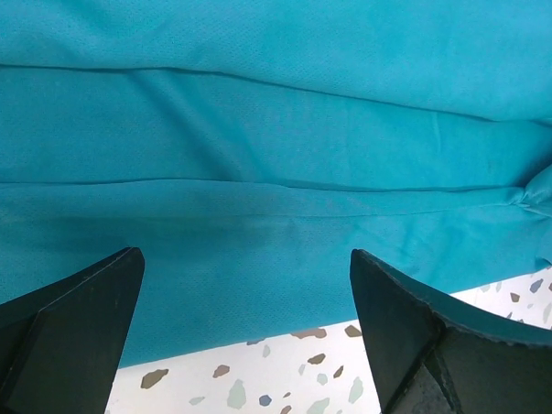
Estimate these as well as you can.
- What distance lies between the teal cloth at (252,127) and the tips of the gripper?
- approximately 64 millimeters
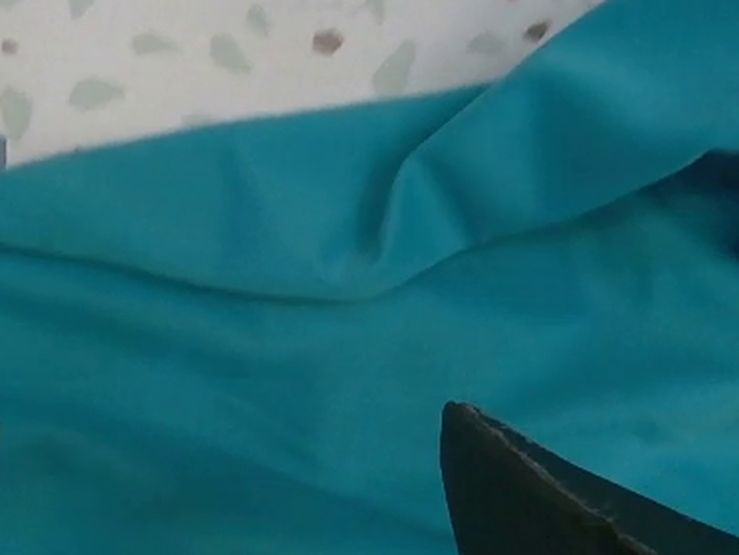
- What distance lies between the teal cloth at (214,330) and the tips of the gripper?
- approximately 93 millimeters
